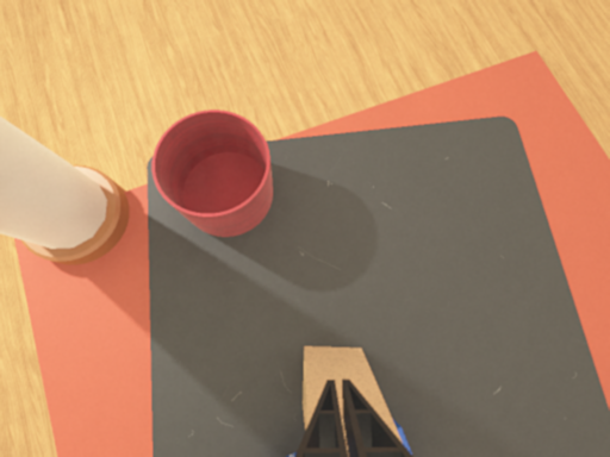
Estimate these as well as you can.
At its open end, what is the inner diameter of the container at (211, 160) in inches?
3.4
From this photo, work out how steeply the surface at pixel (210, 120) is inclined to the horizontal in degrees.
89
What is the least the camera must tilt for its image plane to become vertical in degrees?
75
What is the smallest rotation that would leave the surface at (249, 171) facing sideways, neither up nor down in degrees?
90
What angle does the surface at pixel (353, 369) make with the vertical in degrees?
19
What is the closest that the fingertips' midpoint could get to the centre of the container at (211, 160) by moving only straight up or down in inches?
6.9
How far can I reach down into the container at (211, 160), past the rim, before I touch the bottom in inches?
2.6
